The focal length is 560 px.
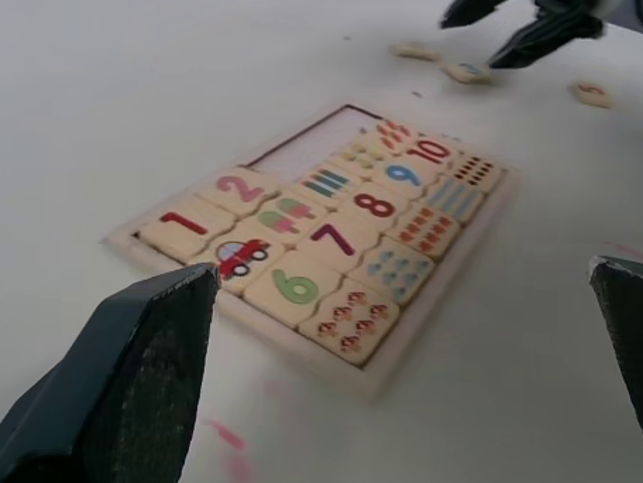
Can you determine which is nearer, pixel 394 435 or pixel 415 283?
pixel 394 435

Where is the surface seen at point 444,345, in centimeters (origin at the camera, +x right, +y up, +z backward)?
(4.9, -4.1, -21.8)

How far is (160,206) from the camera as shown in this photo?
0.844 feet

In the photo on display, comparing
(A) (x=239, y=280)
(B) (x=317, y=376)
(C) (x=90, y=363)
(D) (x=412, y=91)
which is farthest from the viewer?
(D) (x=412, y=91)

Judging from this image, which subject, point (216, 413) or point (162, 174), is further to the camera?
point (162, 174)

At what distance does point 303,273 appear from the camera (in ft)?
0.76

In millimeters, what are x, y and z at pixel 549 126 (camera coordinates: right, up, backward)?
(167, 84, -394)

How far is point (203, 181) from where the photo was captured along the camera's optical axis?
27.7 centimetres

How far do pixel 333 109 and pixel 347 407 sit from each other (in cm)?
22.4

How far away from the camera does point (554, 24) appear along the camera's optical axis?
380mm

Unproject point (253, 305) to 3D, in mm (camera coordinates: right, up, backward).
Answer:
(-26, -24, -214)

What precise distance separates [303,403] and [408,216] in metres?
0.12

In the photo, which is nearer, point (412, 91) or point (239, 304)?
point (239, 304)

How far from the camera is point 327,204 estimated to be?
27.1cm

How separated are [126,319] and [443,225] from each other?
218mm

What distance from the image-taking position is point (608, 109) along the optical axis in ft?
1.43

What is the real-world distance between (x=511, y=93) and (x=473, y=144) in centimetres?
10.6

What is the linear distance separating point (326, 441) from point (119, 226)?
13.1 cm

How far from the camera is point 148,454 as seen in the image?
72 mm

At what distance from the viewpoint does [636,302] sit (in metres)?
0.09

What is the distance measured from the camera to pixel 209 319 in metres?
0.10

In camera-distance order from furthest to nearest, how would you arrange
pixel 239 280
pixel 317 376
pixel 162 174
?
pixel 162 174 > pixel 239 280 > pixel 317 376

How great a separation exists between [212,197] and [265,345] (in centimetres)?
8.9
